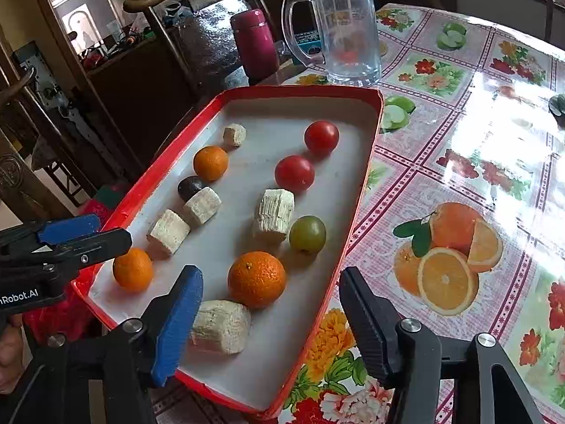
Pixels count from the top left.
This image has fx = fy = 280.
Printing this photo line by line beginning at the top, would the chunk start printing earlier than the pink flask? no
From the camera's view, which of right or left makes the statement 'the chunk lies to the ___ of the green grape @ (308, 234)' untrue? right
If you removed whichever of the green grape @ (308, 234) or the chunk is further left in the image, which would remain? the green grape
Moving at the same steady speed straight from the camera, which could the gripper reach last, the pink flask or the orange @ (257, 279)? the pink flask
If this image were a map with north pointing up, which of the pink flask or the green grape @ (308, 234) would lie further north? the pink flask
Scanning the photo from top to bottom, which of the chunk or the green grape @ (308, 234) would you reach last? the chunk
